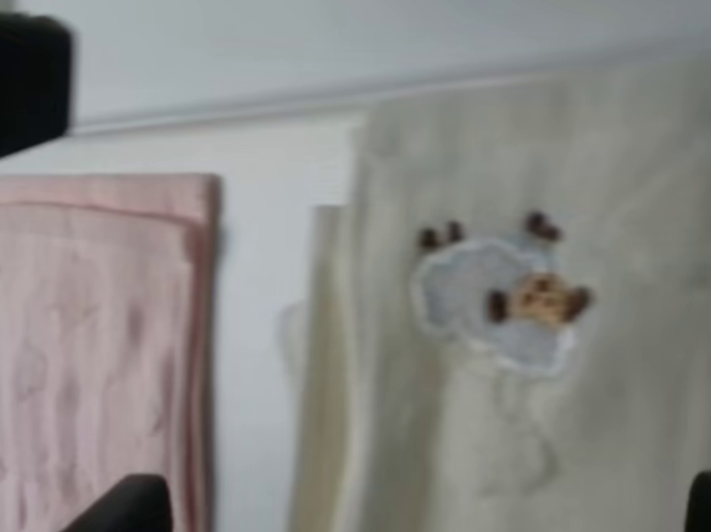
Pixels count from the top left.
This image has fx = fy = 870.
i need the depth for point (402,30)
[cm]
23.7
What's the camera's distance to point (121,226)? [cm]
32.6
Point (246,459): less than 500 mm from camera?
yes
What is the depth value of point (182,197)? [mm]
303
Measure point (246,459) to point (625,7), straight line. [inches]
7.4
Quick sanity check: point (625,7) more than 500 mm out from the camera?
no
